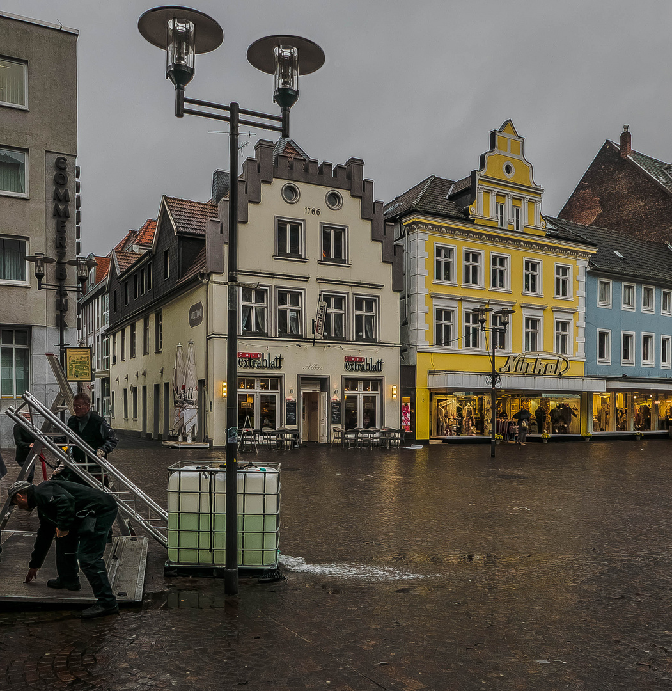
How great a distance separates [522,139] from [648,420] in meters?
18.1

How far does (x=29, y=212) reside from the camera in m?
22.7

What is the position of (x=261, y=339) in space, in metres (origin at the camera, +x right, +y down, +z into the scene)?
(-3.07, -0.25, 27.42)

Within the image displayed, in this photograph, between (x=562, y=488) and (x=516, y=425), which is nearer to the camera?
(x=562, y=488)

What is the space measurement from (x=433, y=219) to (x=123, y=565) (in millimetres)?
26718

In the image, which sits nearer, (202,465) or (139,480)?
(202,465)

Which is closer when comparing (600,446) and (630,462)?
(630,462)

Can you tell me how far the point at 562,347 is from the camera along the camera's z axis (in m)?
35.9

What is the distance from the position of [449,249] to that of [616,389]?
13.0m

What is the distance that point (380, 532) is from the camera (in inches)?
377

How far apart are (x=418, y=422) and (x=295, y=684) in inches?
1065

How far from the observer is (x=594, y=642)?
17.4 feet

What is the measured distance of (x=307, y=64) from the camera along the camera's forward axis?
705 centimetres

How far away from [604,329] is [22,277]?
2976cm

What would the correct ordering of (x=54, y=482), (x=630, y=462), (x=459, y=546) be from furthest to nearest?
(x=630, y=462), (x=459, y=546), (x=54, y=482)

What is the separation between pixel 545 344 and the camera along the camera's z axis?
35.1 meters

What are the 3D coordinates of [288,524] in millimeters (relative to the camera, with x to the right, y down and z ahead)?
(-711, 2687, 10062)

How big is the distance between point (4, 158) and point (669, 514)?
73.0 feet

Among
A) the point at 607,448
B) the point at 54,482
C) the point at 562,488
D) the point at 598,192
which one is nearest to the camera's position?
the point at 54,482

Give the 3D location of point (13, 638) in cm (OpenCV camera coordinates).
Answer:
(-250, 227, 520)

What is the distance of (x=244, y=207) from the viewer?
27578 mm

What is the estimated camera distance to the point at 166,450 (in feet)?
82.3

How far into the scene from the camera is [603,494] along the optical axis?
44.9 ft
